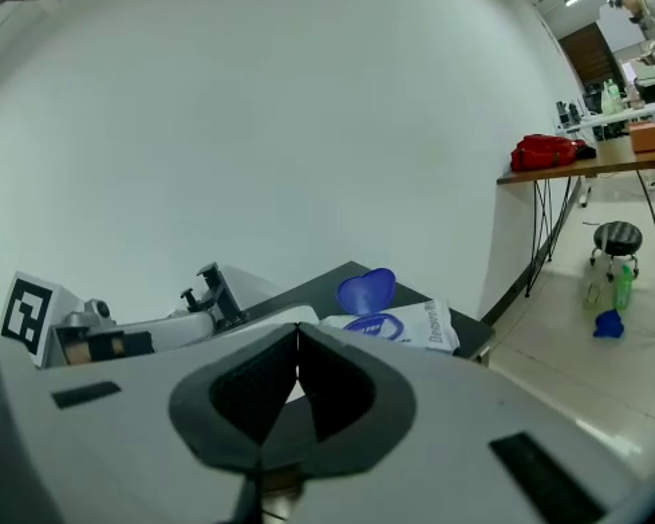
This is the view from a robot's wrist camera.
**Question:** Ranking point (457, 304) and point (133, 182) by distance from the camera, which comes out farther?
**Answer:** Point (457, 304).

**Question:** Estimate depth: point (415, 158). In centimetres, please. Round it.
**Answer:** 70 cm.

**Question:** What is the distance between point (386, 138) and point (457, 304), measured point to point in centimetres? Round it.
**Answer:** 80 cm.

